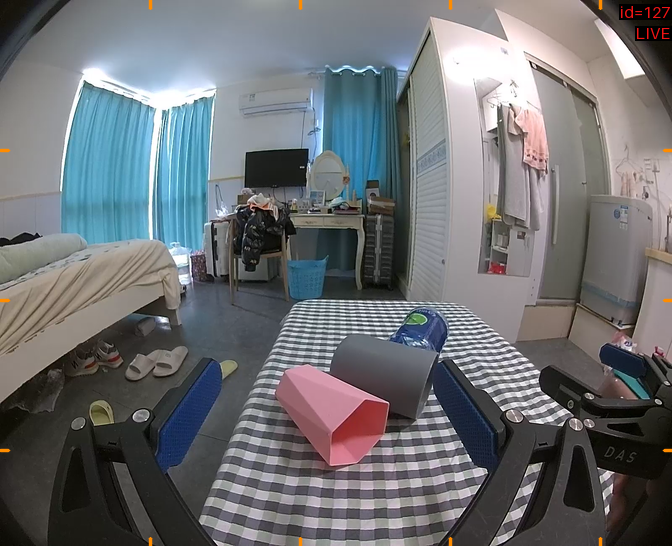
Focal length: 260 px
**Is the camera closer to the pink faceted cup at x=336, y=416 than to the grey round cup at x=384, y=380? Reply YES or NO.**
YES

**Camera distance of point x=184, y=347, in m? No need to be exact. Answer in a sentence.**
It's 1.3 meters away.

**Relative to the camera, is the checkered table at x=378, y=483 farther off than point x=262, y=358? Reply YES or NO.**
NO

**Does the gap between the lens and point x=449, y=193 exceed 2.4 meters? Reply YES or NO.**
NO

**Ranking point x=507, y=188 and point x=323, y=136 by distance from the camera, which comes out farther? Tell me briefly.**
Point x=323, y=136, I'd say.

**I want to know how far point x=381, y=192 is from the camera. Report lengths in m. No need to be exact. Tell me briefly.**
Estimated at 2.6 meters.

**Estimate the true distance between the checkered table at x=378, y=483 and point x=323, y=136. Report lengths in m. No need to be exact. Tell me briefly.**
Approximately 3.0 meters.

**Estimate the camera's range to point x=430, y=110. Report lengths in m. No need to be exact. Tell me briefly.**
1.3 meters.

